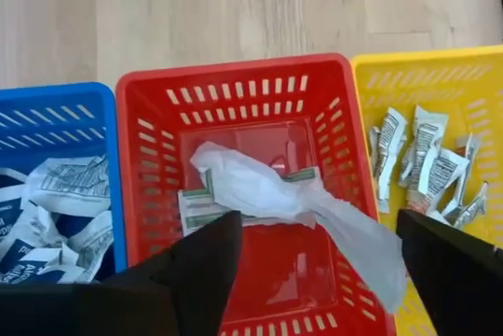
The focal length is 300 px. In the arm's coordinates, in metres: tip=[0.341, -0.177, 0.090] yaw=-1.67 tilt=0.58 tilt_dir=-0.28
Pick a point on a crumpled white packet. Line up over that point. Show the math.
Crumpled white packet: pixel (268, 190)
Going straight down, the gripper lands at: (291, 226)
Error right in the picture ~ -0.015 m
Error up in the picture ~ 0.020 m
Picture right, in the arm's axes = (cos(yaw), sin(yaw)) = (cos(-1.67), sin(-1.67)) = (-0.099, -0.995)
Picture up, in the arm's axes = (-sin(yaw), cos(yaw)) = (0.995, -0.099)
Move = error right * picture right + error up * picture up = -0.015 * (-0.099, -0.995) + 0.020 * (0.995, -0.099) = (0.021, 0.013) m
Target = tip + move = (0.341, -0.177) + (0.021, 0.013) = (0.362, -0.164) m
Length of the move = sqrt(0.021**2 + 0.013**2) = 0.025 m
Lined up before the move (within 0.02 m)? 0.025 >= 0.02, so no
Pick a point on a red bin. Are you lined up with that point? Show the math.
Red bin: pixel (321, 103)
Going straight down, the gripper lands at: (291, 226)
Error right in the picture ~ 0.015 m
Error up in the picture ~ 0.071 m
Picture right, in the arm's axes = (cos(yaw), sin(yaw)) = (cos(-1.67), sin(-1.67)) = (-0.099, -0.995)
Picture up, in the arm's axes = (-sin(yaw), cos(yaw)) = (0.995, -0.099)
Move = error right * picture right + error up * picture up = 0.015 * (-0.099, -0.995) + 0.071 * (0.995, -0.099) = (0.069, -0.022) m
Target = tip + move = (0.341, -0.177) + (0.069, -0.022) = (0.410, -0.199) m
Length of the move = sqrt(0.069**2 + (-0.022)**2) = 0.072 m
Lined up (within 0.02 m)? 0.072 >= 0.02, so no
